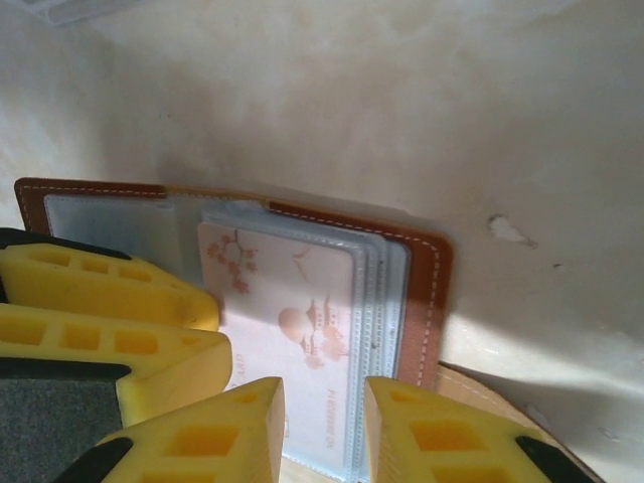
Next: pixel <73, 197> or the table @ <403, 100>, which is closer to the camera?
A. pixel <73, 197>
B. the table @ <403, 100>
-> B
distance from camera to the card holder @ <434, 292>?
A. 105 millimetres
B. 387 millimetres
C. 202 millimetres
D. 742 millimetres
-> A
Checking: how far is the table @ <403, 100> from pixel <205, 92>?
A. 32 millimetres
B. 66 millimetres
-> B
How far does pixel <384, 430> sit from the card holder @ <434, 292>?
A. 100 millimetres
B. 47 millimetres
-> B
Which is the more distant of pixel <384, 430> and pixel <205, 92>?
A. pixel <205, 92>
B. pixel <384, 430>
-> A
